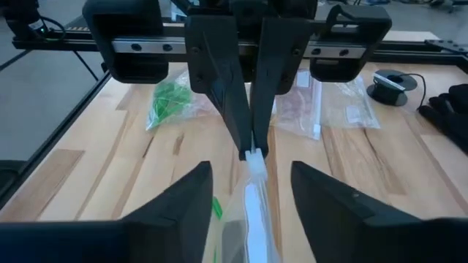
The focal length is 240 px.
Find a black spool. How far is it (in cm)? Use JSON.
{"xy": [390, 85], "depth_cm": 39.3}
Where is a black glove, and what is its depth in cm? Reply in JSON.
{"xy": [447, 113], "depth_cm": 36.5}
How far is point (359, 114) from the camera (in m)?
0.387
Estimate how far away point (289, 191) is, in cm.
28.6
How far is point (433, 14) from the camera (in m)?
3.120
